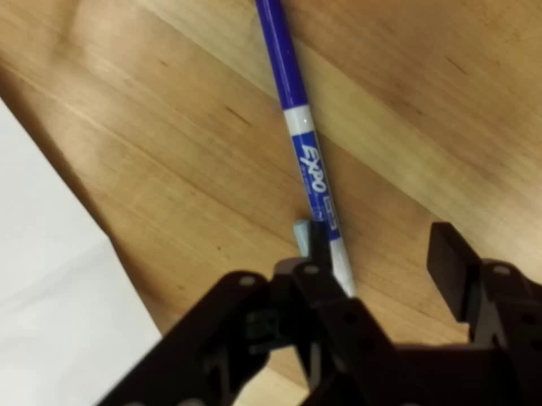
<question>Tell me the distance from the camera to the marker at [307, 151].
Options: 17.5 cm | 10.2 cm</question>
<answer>17.5 cm</answer>
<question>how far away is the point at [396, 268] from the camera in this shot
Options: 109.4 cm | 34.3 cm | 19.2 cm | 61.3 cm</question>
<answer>19.2 cm</answer>
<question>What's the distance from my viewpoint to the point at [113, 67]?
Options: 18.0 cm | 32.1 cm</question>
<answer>18.0 cm</answer>
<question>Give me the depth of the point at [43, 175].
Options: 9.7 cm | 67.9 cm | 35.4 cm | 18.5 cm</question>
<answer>18.5 cm</answer>
